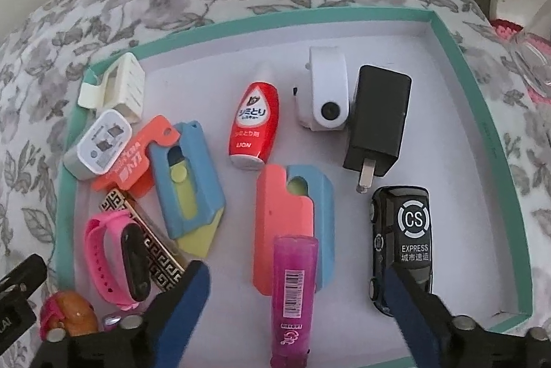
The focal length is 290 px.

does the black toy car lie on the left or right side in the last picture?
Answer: right
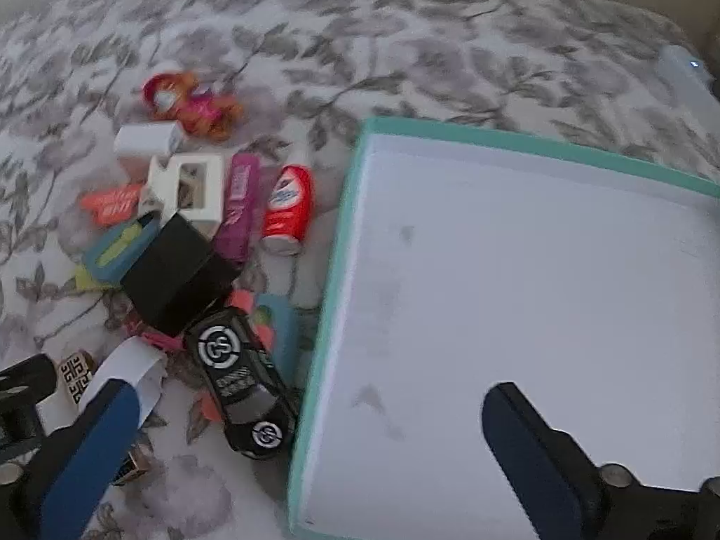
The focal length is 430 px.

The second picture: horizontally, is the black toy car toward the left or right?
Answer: left
